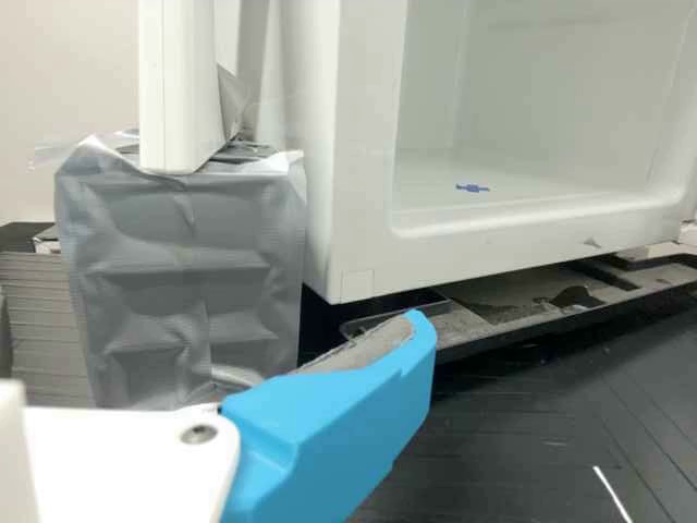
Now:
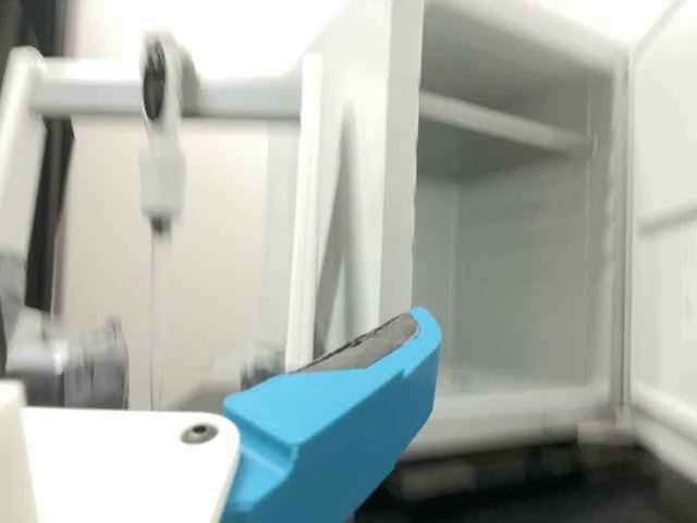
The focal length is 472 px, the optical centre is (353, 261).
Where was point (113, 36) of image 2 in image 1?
out of view
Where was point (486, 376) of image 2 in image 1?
[504, 183]
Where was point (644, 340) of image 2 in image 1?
out of view
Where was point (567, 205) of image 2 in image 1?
out of view
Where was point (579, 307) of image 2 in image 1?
[661, 78]
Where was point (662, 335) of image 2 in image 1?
out of view
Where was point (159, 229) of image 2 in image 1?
out of view
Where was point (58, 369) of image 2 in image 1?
out of view
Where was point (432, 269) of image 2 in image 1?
[435, 30]
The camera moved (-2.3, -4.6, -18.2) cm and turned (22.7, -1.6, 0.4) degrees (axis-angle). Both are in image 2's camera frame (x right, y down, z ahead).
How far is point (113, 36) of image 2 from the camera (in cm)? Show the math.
Match in image 1: out of view, so can't triangulate
Depth by eye ≈ 118.3 cm
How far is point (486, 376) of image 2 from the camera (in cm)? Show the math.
Match in image 1: (504, 183)
Lens distortion: small
Corrected for the turn = (504, 183) rotated by (-22.7, 1.6, -0.4) degrees = (521, 372)
Disparity in x = 521 − 486 = 35 px
Pixels from centre = 521 − 353 = 168 px
Depth = (focal length × move right − pixels from centre × move ahead) / disparity = (472 × (-2.3) − 168 × (-18.2)) / 35 = (-1085.6 − (-3057.6)) / 35 = 1972 / 35 = 56.3 cm
